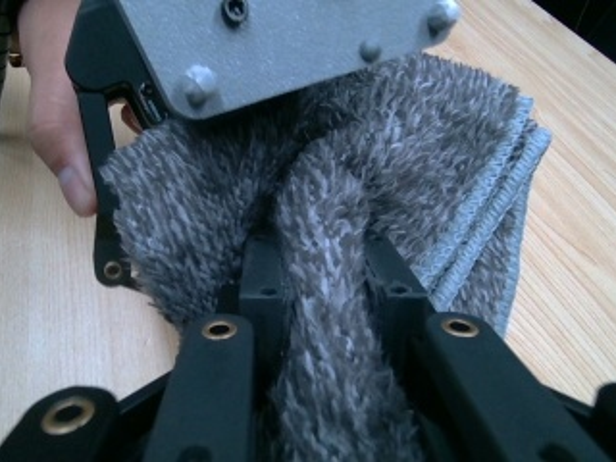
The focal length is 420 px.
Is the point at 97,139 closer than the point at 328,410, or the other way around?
the point at 328,410

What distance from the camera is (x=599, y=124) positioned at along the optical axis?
397 millimetres

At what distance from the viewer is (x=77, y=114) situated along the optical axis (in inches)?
4.62

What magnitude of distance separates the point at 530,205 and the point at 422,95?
250 mm

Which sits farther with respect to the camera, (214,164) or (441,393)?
(214,164)

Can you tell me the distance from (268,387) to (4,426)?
15.3 cm

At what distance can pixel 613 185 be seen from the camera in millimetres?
343

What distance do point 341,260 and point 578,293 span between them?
247 millimetres

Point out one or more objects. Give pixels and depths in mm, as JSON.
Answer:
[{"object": "table", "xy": [605, 212], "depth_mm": 322}, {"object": "cloth", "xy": [412, 143], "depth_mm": 97}]

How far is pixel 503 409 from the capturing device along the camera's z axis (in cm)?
5.4

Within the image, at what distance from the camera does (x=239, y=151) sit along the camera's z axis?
0.087 meters

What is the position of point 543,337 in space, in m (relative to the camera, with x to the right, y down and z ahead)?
(0.133, 0.060, 0.244)

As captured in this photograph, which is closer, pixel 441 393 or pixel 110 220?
pixel 441 393

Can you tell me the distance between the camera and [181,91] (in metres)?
0.074

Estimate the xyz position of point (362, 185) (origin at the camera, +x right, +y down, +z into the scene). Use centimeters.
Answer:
(1.2, -1.0, 9.3)

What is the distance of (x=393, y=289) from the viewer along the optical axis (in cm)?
8.1

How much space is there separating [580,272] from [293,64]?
275mm

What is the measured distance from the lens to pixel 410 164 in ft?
0.319
